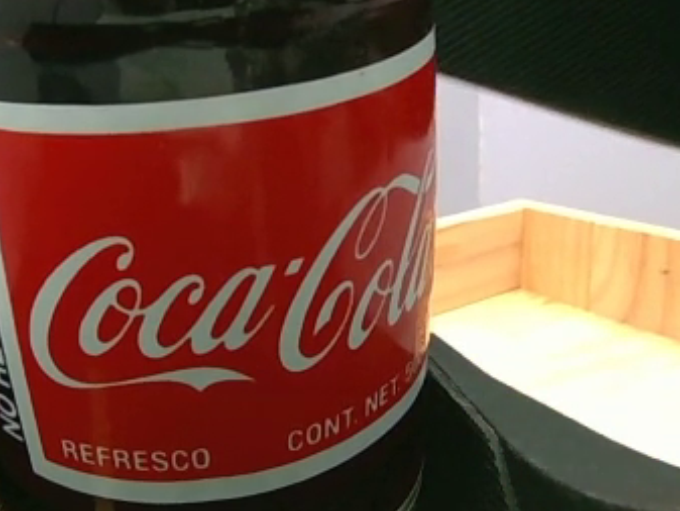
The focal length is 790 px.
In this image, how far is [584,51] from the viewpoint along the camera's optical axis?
0.443 feet

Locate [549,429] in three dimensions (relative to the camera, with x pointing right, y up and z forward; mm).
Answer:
(24, -20, 94)

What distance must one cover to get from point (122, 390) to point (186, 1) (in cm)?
3.8

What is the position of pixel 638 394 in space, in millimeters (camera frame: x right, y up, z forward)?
(130, -61, 365)

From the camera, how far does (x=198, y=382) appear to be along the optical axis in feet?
0.253

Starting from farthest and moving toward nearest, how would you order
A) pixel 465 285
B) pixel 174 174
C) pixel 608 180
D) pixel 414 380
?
1. pixel 608 180
2. pixel 465 285
3. pixel 414 380
4. pixel 174 174

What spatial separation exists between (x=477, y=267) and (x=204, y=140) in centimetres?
40.4

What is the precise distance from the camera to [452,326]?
1.425ft

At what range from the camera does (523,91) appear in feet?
0.438

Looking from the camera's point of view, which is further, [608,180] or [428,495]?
[608,180]

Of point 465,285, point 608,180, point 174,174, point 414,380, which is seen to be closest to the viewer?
point 174,174

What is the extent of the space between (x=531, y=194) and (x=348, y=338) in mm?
617

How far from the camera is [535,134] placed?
662 mm

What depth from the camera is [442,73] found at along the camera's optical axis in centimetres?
12.9

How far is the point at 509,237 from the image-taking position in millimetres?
476

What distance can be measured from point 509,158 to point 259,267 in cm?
63.5

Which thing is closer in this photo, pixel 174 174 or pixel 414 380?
pixel 174 174

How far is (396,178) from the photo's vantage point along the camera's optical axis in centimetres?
8.2

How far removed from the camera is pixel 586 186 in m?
0.639

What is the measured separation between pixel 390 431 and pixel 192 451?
2.6 cm

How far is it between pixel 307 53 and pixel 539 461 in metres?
0.047

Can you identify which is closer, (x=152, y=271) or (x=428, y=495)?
(x=152, y=271)

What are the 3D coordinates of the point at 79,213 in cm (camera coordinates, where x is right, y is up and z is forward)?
(-2.3, 0.4, 6.9)
